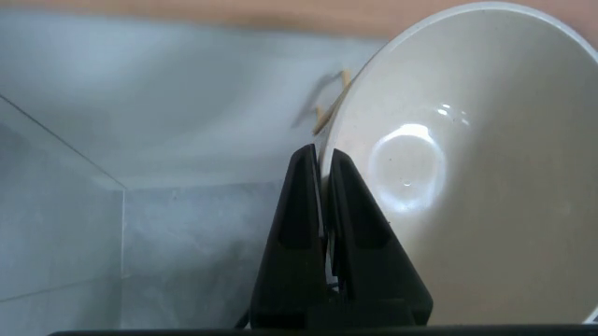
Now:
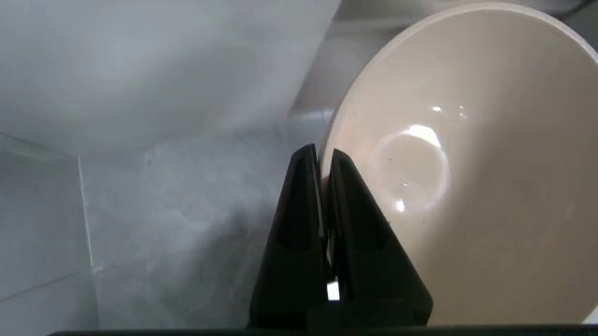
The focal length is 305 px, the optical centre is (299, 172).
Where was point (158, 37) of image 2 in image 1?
[227, 142]
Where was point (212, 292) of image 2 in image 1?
[210, 302]
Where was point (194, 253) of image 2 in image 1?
[200, 270]
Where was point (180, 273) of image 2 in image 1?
[188, 285]
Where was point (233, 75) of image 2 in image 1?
[256, 156]
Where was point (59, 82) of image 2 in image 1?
[165, 155]
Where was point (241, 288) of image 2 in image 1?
[233, 301]
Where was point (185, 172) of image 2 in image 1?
[201, 207]
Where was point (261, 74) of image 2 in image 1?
[272, 156]
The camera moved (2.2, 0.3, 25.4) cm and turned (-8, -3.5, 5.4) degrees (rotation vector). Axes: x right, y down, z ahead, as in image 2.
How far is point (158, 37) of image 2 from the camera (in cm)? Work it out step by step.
In image 1: (227, 142)
Lens distortion: small
Corrected for the turn = (227, 142) rotated by (8, 3.5, -5.4) degrees = (241, 105)
Parallax in x = 241 − 158 = 83 px
Pixels from centre = 241 − 299 = -58 px
Depth = (focal length × move right − pixels from centre × move ahead) / parallax = (305 × 2.2 − (-58) × 25.4) / 83 = (671 − (-1473.2)) / 83 = 2144.2 / 83 = 25.8 cm
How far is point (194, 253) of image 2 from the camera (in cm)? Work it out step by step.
In image 1: (200, 270)
Lens distortion: small
Corrected for the turn = (200, 270) rotated by (8, 3.5, -5.4) degrees = (230, 231)
Parallax in x = 230 − 194 = 36 px
Pixels from centre = 230 − 299 = -69 px
Depth = (focal length × move right − pixels from centre × move ahead) / parallax = (305 × 2.2 − (-69) × 25.4) / 36 = (671 − (-1752.6)) / 36 = 2423.6 / 36 = 67.3 cm
